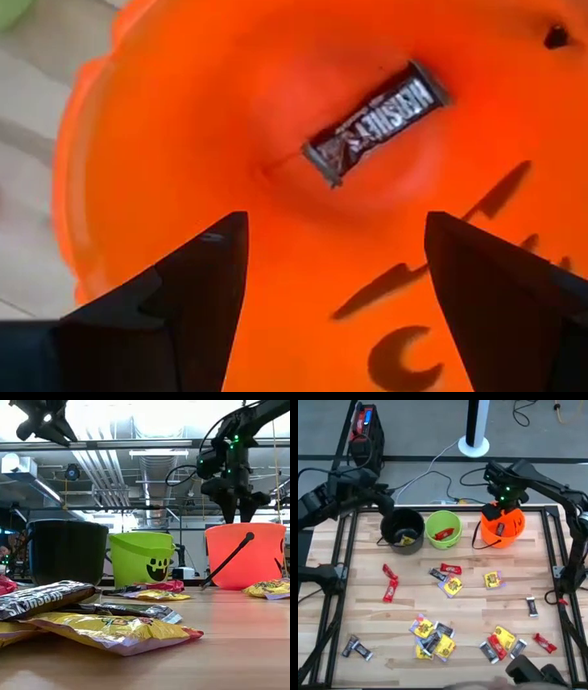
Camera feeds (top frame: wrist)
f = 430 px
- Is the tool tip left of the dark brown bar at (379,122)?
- Yes.
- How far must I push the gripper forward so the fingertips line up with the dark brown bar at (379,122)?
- Approx. 5.1 inches.
